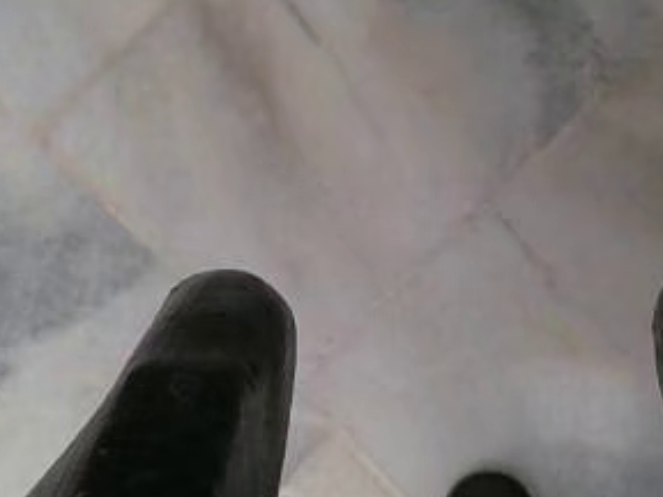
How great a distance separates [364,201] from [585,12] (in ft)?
0.703

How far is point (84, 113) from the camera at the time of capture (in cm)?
71.6

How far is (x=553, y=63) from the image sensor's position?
67.7 cm

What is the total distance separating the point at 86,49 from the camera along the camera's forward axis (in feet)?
2.375

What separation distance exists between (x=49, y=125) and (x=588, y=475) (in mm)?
465

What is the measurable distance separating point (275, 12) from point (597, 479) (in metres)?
0.411

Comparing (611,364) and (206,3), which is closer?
(611,364)

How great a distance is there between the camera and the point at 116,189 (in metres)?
0.703

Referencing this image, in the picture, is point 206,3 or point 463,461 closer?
point 463,461

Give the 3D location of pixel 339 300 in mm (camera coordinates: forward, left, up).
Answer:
(670, -7, -37)

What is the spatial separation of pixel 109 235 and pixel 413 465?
0.274 metres

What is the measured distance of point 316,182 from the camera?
0.685m

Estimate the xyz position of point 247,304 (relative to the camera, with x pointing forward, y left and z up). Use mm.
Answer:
(91, 8, -5)

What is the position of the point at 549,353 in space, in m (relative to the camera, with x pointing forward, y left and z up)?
(0.644, -0.152, -0.073)

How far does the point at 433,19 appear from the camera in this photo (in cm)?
69.4

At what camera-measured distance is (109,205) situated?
2.303 ft

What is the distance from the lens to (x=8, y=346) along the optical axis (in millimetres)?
697

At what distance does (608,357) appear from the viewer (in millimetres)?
637

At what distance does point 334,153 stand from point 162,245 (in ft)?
0.463

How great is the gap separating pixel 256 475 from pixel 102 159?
0.659 m
